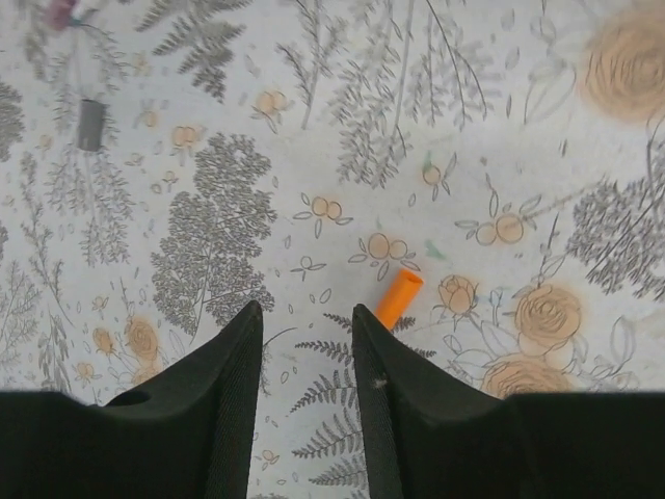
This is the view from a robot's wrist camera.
Input: Would you say the surface at <636, 209> is behind the surface at <77, 313>, depth-wise, from the camera's view? Return a boolean.
Output: False
Input: Tell me whether the surface at <175, 128> is closer to the camera than the surface at <413, 159>. Return a boolean.
Output: False
Input: Is the surface at <355, 258> nearer to the camera than the surface at <195, 377>, or the other way round?
Output: The surface at <195, 377>.
Input: For this image, is the surface at <249, 227> less than 10 cm away from the camera? Return a boolean.
Output: False
